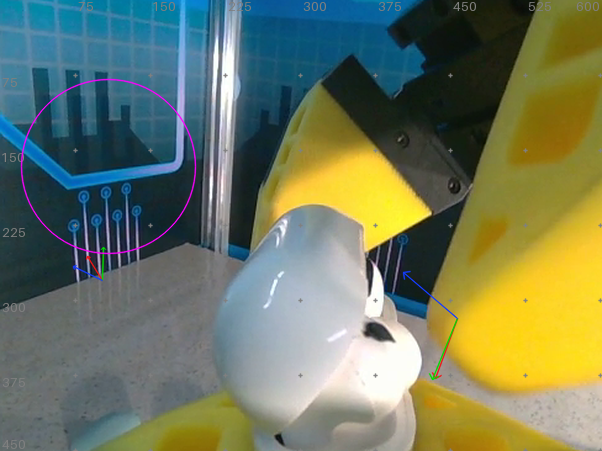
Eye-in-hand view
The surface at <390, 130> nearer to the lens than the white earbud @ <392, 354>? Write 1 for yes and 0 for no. 0
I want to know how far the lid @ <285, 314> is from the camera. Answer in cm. 5
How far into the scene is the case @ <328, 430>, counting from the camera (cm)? 5
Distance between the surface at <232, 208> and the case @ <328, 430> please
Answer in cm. 89
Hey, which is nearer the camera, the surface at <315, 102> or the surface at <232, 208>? surface at <315, 102>
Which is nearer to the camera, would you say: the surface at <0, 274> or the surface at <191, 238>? surface at <0, 274>
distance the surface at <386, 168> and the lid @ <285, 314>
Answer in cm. 11
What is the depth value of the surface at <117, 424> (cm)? 41
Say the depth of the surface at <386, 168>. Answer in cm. 16
